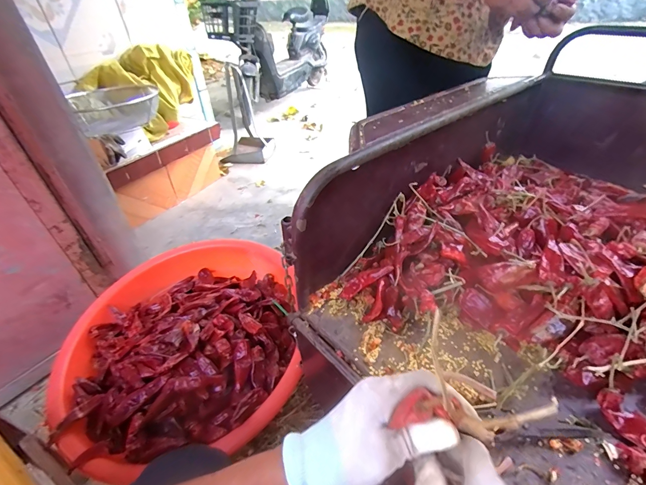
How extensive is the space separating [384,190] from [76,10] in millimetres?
1028

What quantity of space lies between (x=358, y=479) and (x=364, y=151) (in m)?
0.349

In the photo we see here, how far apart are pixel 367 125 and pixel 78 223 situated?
2.766 ft

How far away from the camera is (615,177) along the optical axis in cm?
75.7

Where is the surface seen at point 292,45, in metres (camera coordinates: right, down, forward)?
(-0.227, -1.466, 2.385)

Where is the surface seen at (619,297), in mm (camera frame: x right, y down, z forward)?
(371, 69, 401)

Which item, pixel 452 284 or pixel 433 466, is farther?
pixel 452 284

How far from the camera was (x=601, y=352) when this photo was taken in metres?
0.388

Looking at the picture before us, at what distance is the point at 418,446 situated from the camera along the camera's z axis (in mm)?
234

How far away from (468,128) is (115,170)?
1.133 m

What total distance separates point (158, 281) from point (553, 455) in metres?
0.902

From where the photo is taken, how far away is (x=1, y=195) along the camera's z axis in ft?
2.184

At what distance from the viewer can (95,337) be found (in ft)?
2.522

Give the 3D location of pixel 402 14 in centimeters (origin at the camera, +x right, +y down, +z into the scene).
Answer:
(15.5, -44.7, 62.8)

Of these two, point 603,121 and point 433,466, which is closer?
point 433,466

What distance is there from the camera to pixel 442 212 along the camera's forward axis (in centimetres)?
56.7

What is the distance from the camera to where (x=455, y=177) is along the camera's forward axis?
2.103ft

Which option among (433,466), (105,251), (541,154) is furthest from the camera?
(105,251)

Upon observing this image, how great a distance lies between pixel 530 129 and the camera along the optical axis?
0.792m

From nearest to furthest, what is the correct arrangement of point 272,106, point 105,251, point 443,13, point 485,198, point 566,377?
point 566,377, point 485,198, point 443,13, point 105,251, point 272,106

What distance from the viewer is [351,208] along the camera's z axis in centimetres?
48.3

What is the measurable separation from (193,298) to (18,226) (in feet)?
1.310

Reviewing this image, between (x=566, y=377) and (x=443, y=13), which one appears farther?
(x=443, y=13)
